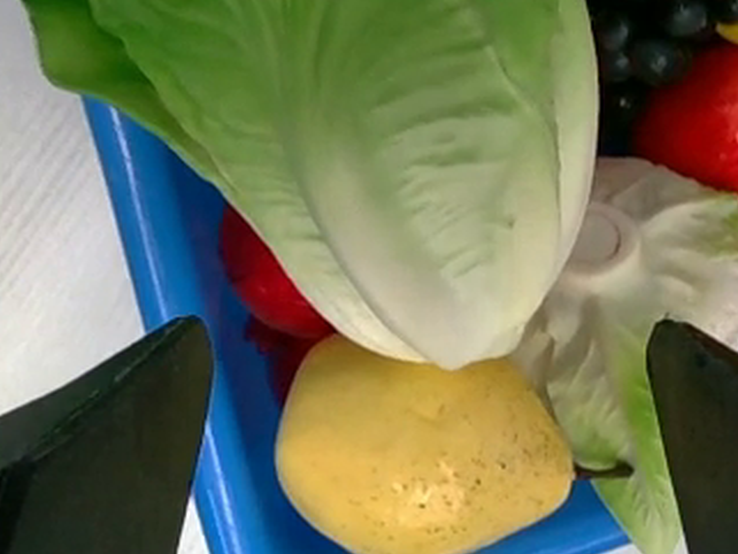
> Compute the depth of the point at [157, 541] in camera coordinates.
The point at [157, 541] has a depth from the camera of 0.127 metres.
> Compute the depth of the point at [191, 435] in camera coordinates.
The point at [191, 435] has a depth from the camera of 0.143 metres.
> Compute the depth of the point at [605, 21] in camera coordinates.
The point at [605, 21] has a depth from the camera of 0.309 metres.
> Compute the depth of the point at [274, 371] in camera coordinates.
The point at [274, 371] has a depth from the camera of 0.326 metres.
> Compute the depth of the point at [168, 173] in camera coordinates.
The point at [168, 173] has a depth from the camera of 0.261 metres.
> Compute the depth of the point at [511, 380] in camera coordinates.
The point at [511, 380] has a depth from the camera of 0.272 metres.
